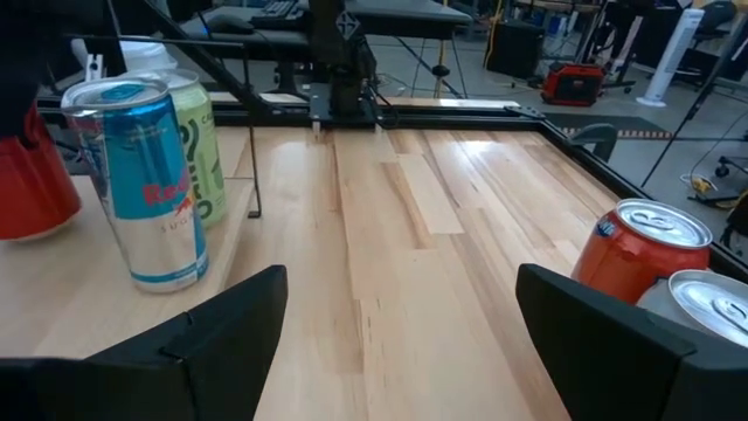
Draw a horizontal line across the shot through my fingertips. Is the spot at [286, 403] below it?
Yes.

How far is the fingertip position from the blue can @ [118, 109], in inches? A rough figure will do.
7in.

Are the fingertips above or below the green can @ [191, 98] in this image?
In the image, the fingertips are below the green can @ [191, 98].

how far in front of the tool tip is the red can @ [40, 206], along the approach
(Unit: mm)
About 172mm, forward only.

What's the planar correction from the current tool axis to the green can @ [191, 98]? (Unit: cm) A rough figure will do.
The in-plane displacement from the gripper axis to the green can @ [191, 98] amounts to 14cm left and 4cm up.

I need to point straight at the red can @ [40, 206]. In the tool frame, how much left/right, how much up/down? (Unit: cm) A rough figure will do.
Aligning the claw with the red can @ [40, 206] in the gripper frame takes 26cm left and 4cm down.

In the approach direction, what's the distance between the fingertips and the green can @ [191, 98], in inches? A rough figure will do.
Roughly 7in ahead of the tips.

